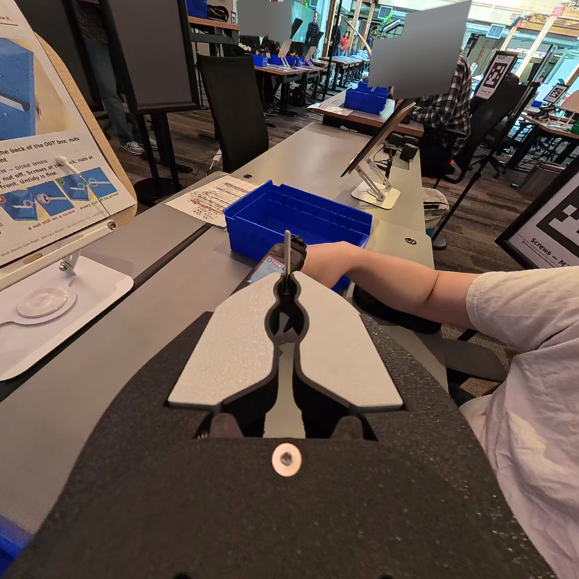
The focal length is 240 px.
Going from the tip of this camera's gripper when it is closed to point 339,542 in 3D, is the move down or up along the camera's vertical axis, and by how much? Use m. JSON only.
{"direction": "down", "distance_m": 0.049}

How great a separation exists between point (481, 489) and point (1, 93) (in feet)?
1.564

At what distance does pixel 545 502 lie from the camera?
286 millimetres

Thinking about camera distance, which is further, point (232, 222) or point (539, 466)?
point (232, 222)

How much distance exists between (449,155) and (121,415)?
7.968 ft

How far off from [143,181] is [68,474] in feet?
7.456

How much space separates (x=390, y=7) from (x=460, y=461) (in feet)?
25.405

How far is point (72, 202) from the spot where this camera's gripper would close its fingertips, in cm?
35.0

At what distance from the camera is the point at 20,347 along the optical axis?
13.68 inches

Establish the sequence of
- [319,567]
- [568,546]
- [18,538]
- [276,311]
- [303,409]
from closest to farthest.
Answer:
[319,567] → [303,409] → [276,311] → [18,538] → [568,546]

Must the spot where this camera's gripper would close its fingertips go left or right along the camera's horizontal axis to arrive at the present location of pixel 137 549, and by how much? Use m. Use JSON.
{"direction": "left", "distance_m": 0.023}

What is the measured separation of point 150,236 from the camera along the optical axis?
56.6 centimetres

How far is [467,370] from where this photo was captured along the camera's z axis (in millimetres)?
561

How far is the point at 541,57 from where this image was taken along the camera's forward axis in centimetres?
415.5

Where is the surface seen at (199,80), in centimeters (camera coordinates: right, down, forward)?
(-154.0, -358.0, 417.0)

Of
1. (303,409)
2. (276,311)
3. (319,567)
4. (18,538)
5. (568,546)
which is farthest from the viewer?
(568,546)

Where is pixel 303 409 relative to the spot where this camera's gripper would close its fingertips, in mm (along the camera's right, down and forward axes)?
(5, 45, -68)

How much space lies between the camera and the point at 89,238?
0.328 m

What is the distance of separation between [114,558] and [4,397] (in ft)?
1.442

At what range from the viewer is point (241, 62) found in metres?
1.159

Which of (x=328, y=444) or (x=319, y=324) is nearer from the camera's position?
(x=328, y=444)

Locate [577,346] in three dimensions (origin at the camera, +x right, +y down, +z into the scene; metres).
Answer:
(0.348, 0.069, 0.293)

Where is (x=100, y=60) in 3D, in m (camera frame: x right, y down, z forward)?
(-1.560, -1.891, 2.003)

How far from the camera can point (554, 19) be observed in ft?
13.494

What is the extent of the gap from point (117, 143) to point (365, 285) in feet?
11.278

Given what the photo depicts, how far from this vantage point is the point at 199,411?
0.062 metres
